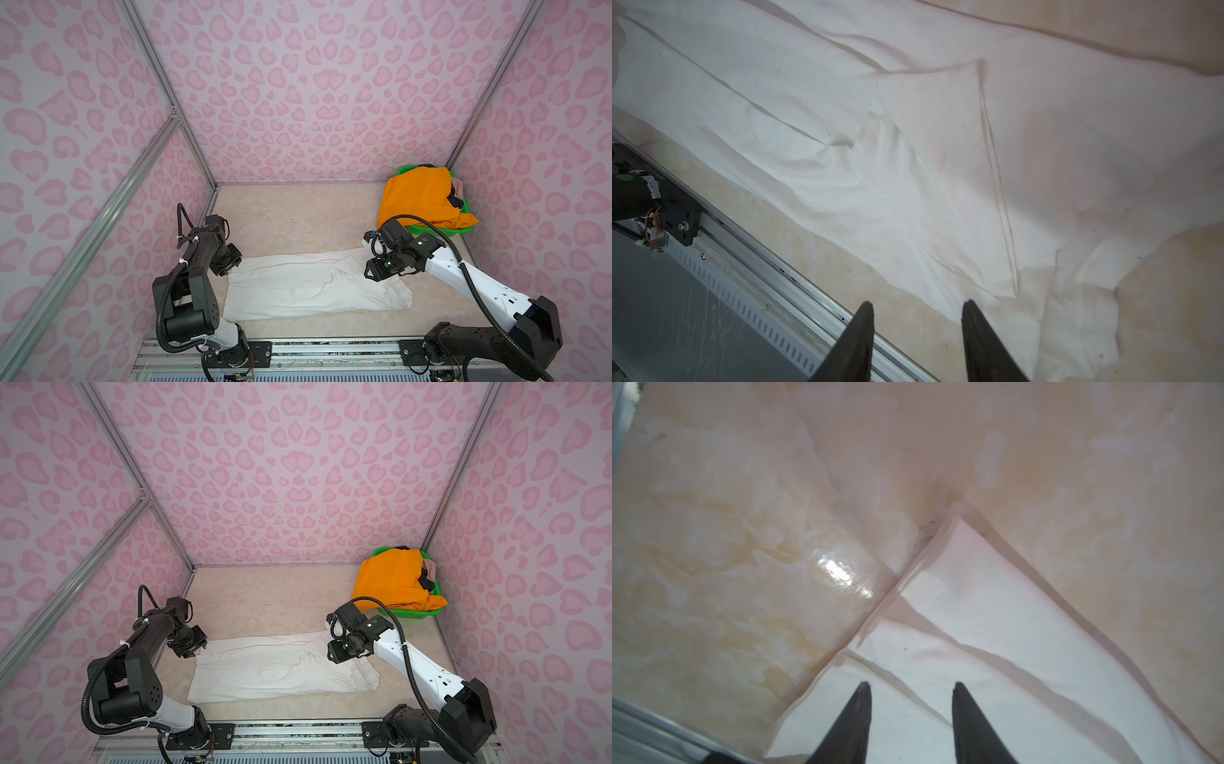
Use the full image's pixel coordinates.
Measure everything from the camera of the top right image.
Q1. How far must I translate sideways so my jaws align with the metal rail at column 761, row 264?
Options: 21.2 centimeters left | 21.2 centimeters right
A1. 21.2 centimeters left

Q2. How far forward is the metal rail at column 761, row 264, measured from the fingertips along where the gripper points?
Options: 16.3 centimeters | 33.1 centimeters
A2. 16.3 centimeters

